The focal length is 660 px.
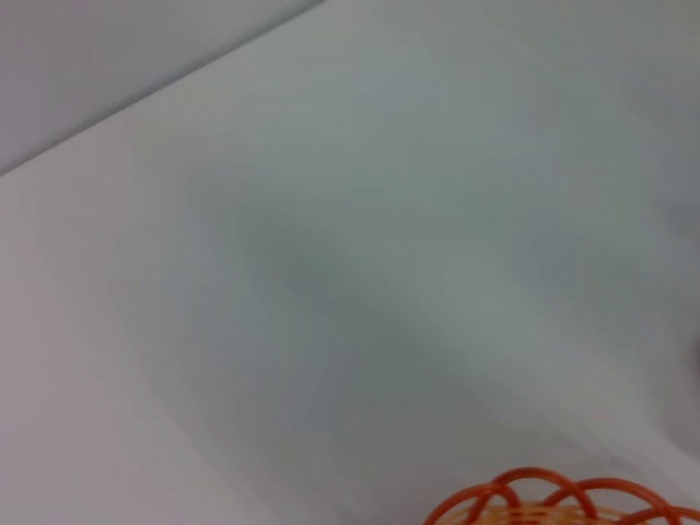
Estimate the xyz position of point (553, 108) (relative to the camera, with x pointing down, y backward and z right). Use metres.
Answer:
(-0.092, -0.394, 0.124)

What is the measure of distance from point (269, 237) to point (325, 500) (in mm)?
123

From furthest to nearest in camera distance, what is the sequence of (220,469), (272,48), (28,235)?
(272,48)
(28,235)
(220,469)

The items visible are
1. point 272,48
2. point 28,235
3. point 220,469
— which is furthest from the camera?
point 272,48

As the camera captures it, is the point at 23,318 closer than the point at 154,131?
Yes

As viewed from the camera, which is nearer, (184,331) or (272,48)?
(184,331)

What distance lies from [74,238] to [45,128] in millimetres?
72

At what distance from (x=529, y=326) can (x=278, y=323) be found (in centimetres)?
11.5

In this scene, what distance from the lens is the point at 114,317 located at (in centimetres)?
28.4

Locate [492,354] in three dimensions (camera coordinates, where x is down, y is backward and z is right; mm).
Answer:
(40, -297, 67)

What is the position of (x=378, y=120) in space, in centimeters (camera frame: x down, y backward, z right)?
(-8.0, -36.9, 2.0)

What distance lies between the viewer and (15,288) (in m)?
0.288

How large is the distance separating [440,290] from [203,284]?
4.28 inches

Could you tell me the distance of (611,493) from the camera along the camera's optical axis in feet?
0.882

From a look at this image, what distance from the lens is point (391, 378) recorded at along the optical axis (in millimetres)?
284

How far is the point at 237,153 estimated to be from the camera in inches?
13.48

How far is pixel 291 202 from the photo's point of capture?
0.329 metres

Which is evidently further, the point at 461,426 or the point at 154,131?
the point at 154,131

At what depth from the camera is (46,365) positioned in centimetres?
27.0

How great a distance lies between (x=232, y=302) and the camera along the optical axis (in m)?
0.295

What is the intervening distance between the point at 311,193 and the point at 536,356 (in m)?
0.133

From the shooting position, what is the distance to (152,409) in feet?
0.869

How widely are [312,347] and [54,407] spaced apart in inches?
4.10
